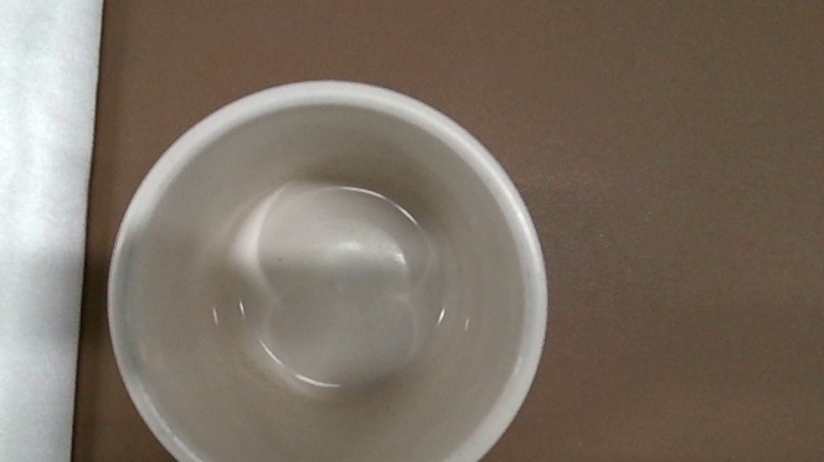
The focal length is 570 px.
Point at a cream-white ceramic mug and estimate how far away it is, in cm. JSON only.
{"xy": [329, 279], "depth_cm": 20.3}
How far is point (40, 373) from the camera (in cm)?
20.7
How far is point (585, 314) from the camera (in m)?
0.204
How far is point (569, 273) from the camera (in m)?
0.203
